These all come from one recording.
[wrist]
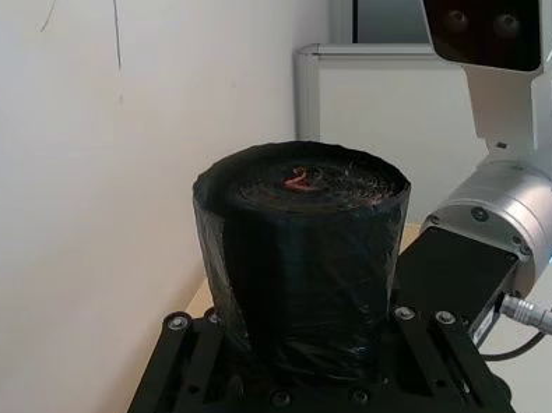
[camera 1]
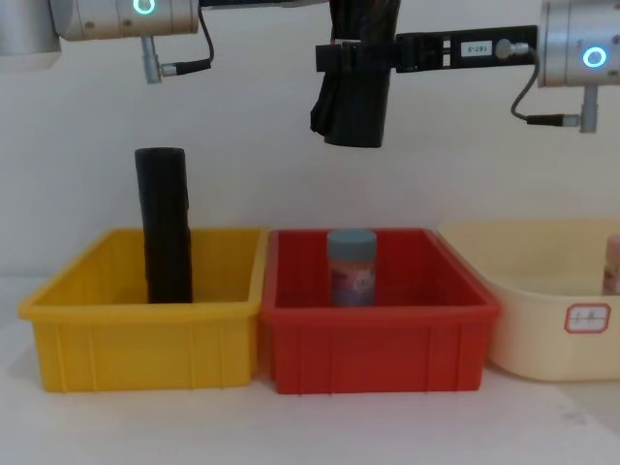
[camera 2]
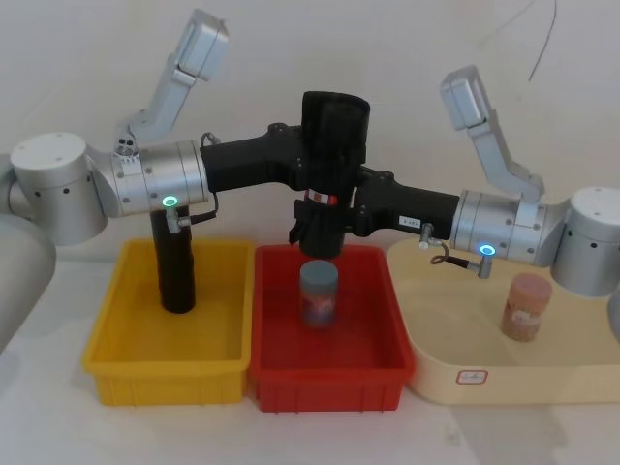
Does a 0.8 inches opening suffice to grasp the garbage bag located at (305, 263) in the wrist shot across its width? nope
